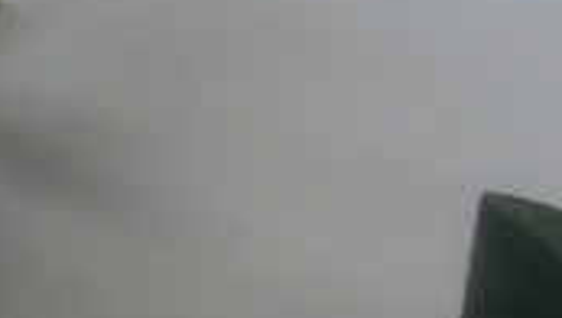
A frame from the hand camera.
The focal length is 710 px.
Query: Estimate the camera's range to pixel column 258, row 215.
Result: I'd say 12.4 in.
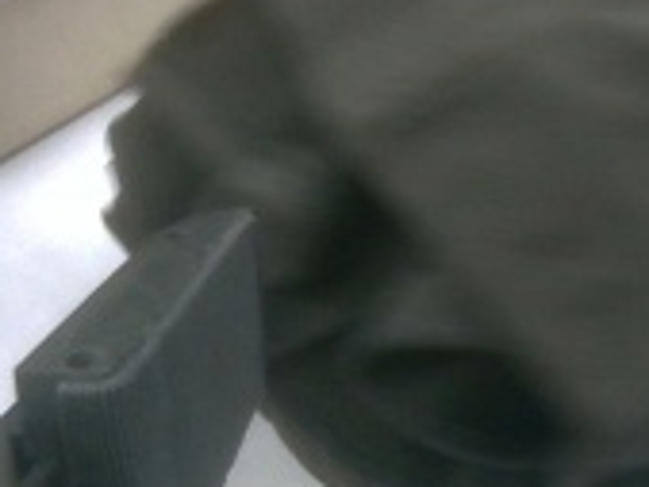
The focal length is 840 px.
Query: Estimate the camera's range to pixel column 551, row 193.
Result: I'd say 6.4 in.
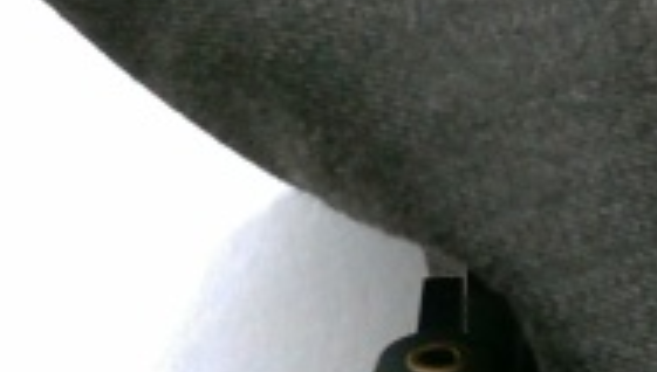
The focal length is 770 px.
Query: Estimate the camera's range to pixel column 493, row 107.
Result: I'd say 2.6 in.
